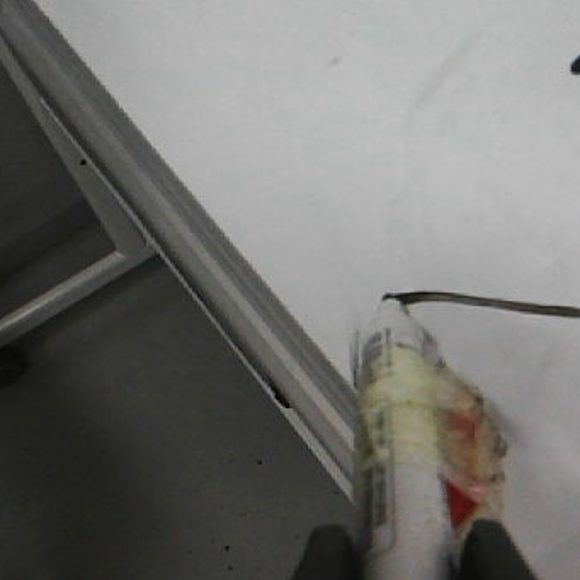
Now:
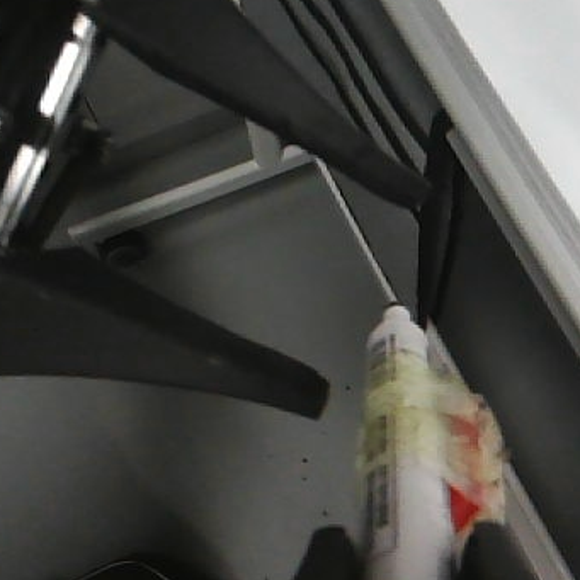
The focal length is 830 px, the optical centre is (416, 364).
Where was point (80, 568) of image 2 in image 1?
out of view
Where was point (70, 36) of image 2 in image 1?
moved
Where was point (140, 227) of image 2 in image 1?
[16, 340]
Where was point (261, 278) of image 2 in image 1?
[150, 367]
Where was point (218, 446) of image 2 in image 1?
[133, 552]
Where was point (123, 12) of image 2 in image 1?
moved
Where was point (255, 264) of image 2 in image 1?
[142, 354]
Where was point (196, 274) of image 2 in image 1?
[81, 377]
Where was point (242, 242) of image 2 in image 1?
[125, 335]
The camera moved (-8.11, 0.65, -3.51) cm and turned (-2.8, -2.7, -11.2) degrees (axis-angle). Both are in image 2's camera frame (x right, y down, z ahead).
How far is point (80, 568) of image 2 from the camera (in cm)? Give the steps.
Same point in image 1: out of view, so can't triangulate
Depth by eye ≈ 111.0 cm
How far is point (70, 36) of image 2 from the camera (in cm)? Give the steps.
Same point in image 1: it moved, so can't triangulate
Depth by eye ≈ 16.1 cm
